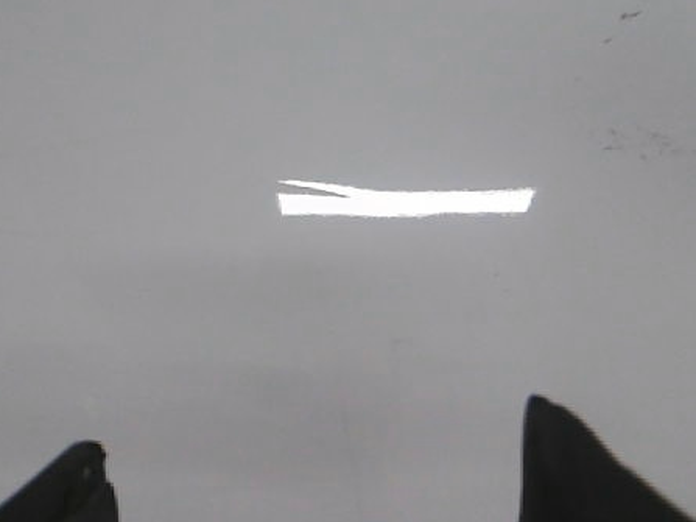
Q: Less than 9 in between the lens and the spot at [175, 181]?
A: nope
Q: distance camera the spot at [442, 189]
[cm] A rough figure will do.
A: 35 cm
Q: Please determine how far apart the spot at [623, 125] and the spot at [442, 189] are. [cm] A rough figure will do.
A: 8 cm
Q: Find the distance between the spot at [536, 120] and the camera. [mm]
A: 350 mm
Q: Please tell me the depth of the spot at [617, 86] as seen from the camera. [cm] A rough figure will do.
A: 35 cm
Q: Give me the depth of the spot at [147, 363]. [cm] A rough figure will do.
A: 35 cm
